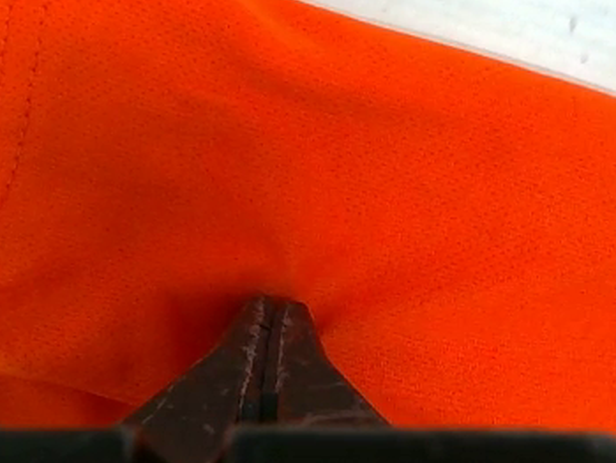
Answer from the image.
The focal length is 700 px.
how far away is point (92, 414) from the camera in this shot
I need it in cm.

15.2 cm

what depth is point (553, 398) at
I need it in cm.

15.0 cm

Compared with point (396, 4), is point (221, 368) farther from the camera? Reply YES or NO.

NO

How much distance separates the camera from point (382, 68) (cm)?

14.5 cm

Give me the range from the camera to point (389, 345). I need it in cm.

15.0 cm

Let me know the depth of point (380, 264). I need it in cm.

14.9 cm

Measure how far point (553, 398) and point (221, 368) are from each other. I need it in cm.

8.3 cm

